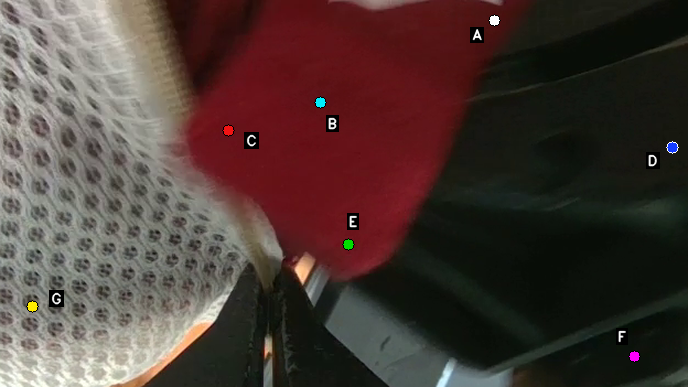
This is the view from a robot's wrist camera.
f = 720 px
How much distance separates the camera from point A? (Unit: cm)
Point A sits about 10.8 cm away.
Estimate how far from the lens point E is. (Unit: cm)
About 11.0 cm.
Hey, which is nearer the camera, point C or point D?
Point D, it seems.
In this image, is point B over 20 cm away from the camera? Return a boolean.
false
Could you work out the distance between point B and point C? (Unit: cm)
Around 1.4 cm, point to point.
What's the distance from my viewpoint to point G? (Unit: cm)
Point G sits about 12.8 cm away.
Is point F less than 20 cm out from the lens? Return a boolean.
true
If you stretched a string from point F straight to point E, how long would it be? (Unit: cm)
Approximately 4.6 cm.
